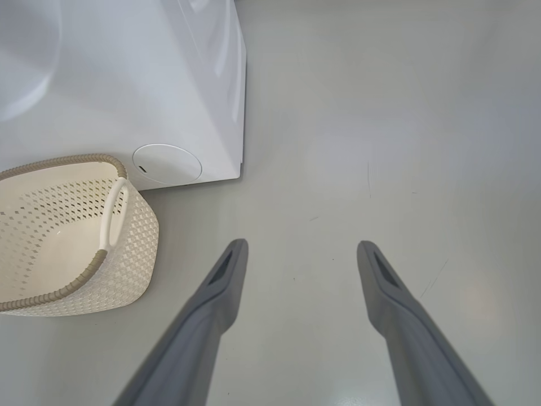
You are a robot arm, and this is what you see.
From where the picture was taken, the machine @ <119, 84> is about 13.4 in away.
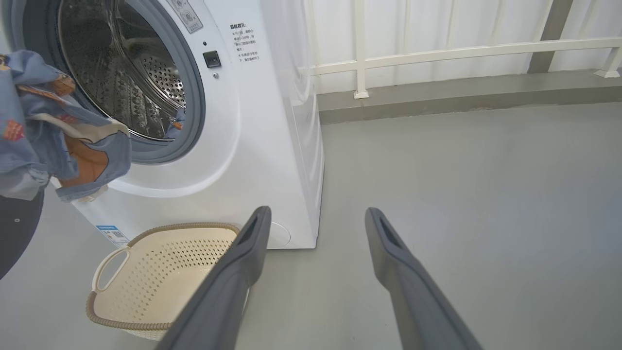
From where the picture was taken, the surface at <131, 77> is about 23.5 in away.
